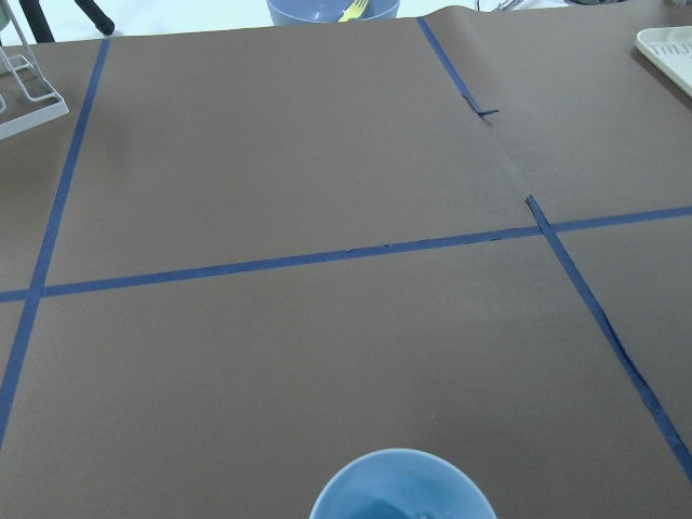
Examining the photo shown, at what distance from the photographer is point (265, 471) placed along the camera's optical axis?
0.289 metres

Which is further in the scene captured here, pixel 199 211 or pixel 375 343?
pixel 199 211

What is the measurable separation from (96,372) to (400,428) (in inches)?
7.86

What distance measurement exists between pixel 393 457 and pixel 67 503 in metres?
0.190

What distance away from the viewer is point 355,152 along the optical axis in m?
0.479

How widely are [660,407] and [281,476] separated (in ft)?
0.784

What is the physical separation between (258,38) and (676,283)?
52.1cm

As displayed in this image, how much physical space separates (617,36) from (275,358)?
1.995 ft

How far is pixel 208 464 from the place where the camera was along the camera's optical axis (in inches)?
11.48

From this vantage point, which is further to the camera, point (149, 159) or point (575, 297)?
point (149, 159)

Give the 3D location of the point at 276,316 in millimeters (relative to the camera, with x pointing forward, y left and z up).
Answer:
(358, 50, -38)

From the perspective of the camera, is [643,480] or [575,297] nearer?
[643,480]

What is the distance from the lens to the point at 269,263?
39.0 centimetres

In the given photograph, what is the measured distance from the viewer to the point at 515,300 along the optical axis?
1.212ft

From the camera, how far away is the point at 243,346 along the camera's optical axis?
34.2 cm

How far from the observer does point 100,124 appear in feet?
1.652

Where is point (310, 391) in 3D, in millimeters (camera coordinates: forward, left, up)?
(321, 23, -83)

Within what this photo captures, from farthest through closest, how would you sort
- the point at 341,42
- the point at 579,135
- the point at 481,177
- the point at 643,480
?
the point at 341,42, the point at 579,135, the point at 481,177, the point at 643,480

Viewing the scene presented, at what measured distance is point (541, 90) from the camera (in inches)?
21.75

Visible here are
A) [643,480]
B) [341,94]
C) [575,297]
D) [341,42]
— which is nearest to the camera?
[643,480]

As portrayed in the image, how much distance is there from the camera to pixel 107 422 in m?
0.307

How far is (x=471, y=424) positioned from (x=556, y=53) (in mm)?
493

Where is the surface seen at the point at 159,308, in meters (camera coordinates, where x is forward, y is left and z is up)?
(0.361, 0.134, -0.033)
